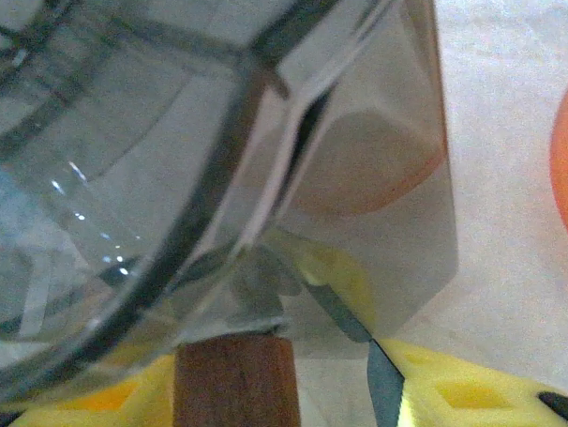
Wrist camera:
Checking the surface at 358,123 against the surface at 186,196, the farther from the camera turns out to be the surface at 186,196.
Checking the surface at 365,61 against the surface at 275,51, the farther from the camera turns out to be the surface at 275,51.
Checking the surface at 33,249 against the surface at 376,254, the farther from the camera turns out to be the surface at 33,249.
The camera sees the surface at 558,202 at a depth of 0.099 m.
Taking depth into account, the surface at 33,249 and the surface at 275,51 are 0.164 m apart.
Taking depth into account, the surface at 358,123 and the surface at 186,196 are 0.080 m apart.
